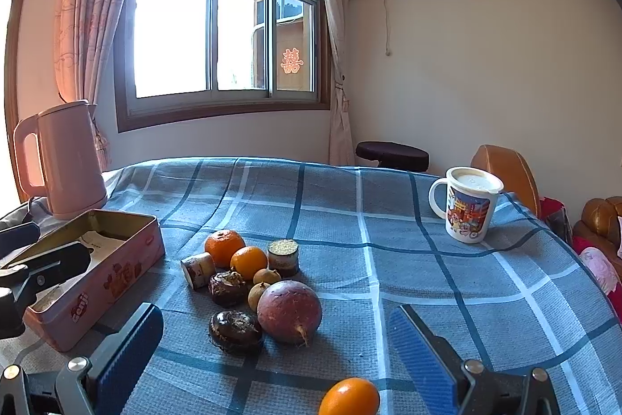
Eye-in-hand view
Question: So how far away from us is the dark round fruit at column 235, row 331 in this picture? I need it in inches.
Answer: 7.6 inches

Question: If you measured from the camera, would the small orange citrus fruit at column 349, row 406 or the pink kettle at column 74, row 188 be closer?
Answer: the small orange citrus fruit

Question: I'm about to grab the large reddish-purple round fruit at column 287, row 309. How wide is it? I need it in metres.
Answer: 0.049 metres

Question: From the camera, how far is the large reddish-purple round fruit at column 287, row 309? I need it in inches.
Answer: 7.7 inches

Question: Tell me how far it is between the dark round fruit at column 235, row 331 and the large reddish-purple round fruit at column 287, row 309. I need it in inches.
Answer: 1.7 inches

